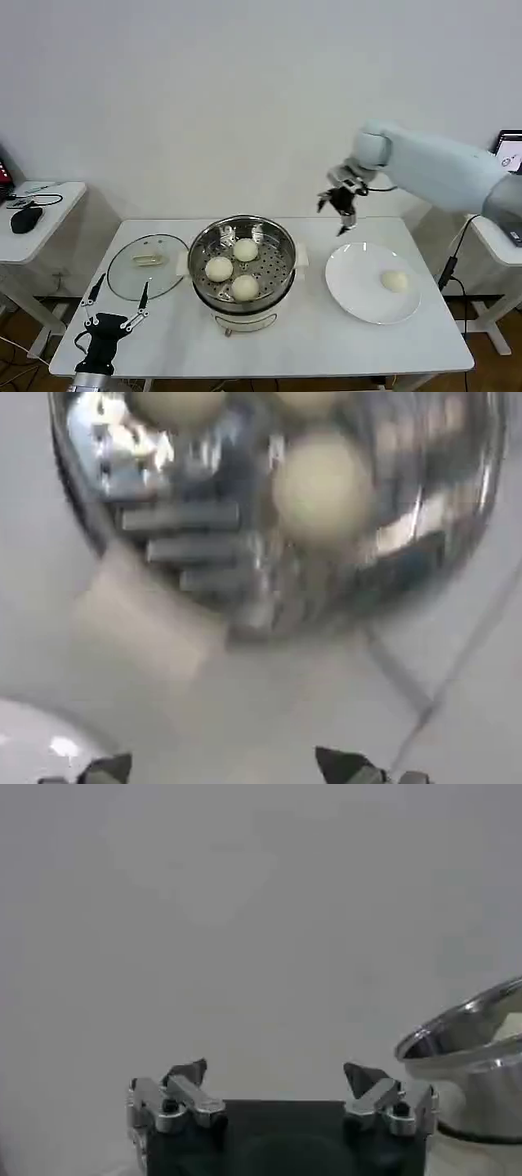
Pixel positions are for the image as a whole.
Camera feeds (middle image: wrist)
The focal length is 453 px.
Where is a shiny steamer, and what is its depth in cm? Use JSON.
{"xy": [298, 556], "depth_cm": 33.2}
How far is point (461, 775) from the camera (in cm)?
53.7
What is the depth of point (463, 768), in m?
0.538
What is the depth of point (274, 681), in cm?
48.6
